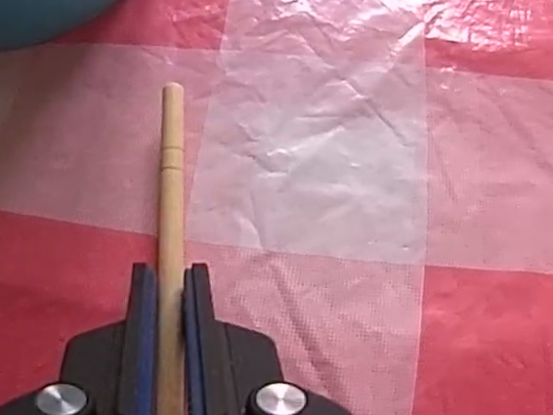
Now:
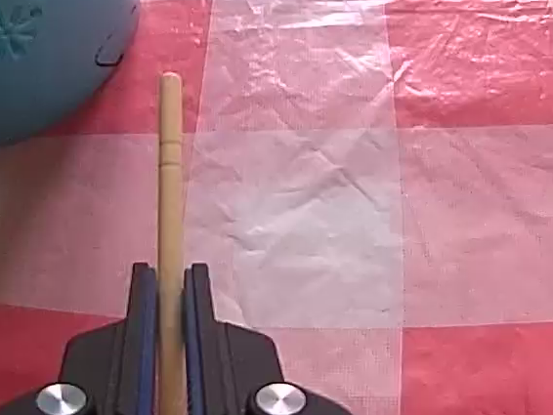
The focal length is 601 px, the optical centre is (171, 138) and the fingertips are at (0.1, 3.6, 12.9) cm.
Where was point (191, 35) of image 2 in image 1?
out of view
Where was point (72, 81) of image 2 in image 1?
out of view
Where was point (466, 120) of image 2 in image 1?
[494, 68]
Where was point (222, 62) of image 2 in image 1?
out of view
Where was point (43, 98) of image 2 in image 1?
[63, 1]
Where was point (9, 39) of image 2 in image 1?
out of view
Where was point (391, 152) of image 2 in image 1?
[419, 90]
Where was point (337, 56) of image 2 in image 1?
out of view
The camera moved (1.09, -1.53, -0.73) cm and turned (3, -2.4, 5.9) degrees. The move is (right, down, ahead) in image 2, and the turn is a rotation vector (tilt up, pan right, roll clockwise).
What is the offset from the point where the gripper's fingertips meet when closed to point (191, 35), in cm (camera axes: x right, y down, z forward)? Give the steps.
In image 1: out of view, so can't triangulate
Depth by eye ~ 18.7 cm
Right of the camera = (x - centre x) * depth / focal length = (191 - 171) * 18.7 / 601 = 0.6 cm
Down from the camera = (y - centre y) * depth / focal length = (35 - 138) * 18.7 / 601 = -3.2 cm
From the fingertips = (right, down, depth) - fingertips = (0.6, -3.2, 18.7) - (0.1, 3.6, 12.9) = (0.5, -6.8, 5.8) cm
Between the fingers? no
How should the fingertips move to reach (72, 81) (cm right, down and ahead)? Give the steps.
In image 1: out of view, so can't triangulate
Depth by eye ~ 17.5 cm
Right of the camera = (x - centre x) * depth / focal length = (72 - 171) * 17.5 / 601 = -2.9 cm
Down from the camera = (y - centre y) * depth / focal length = (81 - 138) * 17.5 / 601 = -1.7 cm
From the fingertips = (right, down, depth) - fingertips = (-2.9, -1.7, 17.5) - (0.1, 3.6, 12.9) = (-3.0, -5.3, 4.6) cm
Between the fingers? no
